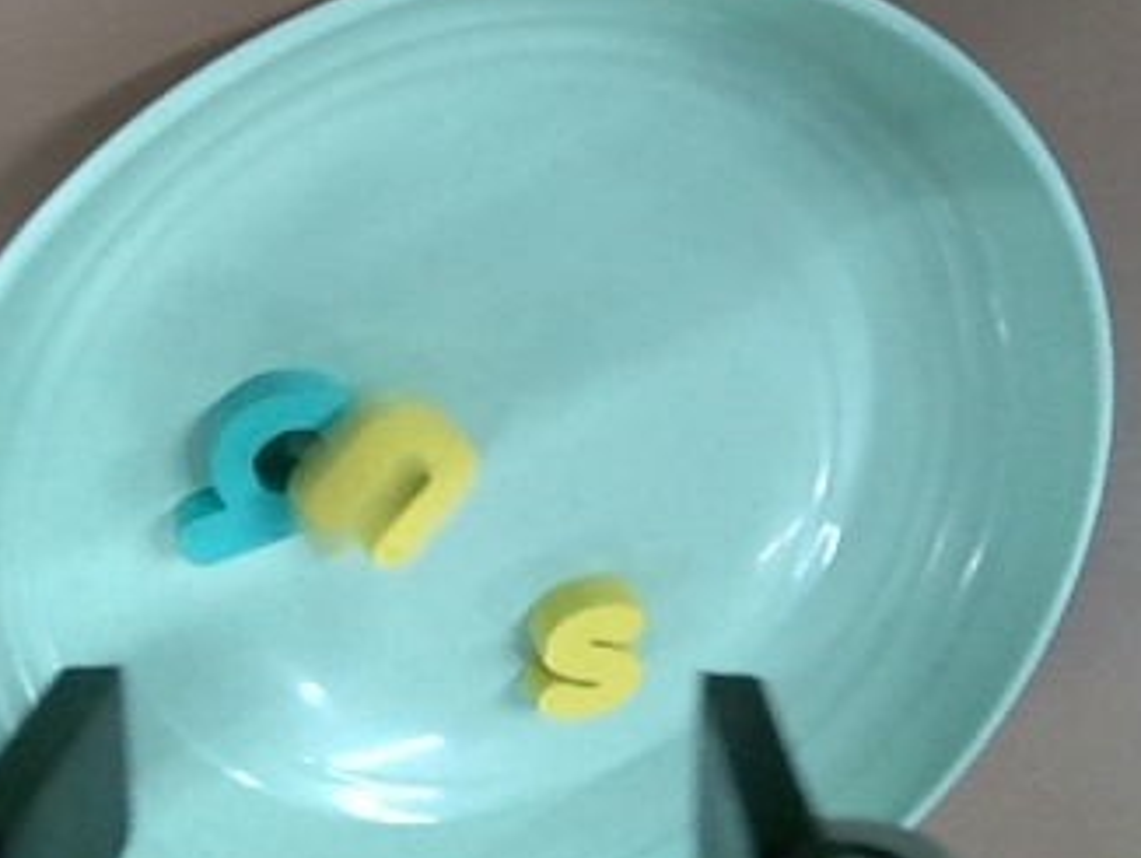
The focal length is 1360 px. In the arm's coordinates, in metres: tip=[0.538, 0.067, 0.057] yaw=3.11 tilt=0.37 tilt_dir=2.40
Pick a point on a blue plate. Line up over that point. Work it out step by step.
Blue plate: at (736, 271)
Where the gripper would land: (346, 530)
Gap right in the image ≈ 0.068 m
Gap up in the image ≈ 0.030 m
Image right, in the arm's axes = (cos(yaw), sin(yaw)) = (cos(3.11), sin(3.11)) = (-1.000, 0.032)
Image up, in the arm's axes = (-sin(yaw), cos(yaw)) = (-0.032, -1.000)
Move = gap right × image right + gap up × image up = 0.068 × (-1.000, 0.032) + 0.030 × (-0.032, -1.000) = (-0.069, -0.028) m
Goal = tip + move = (0.538, 0.067) + (-0.069, -0.028) = (0.469, 0.039) m
Distance to move = √((-0.069)² + (-0.028)²) = 0.074 m
Lined up to begin with (within 0.02 m)? 0.074 ≥ 0.02, so no
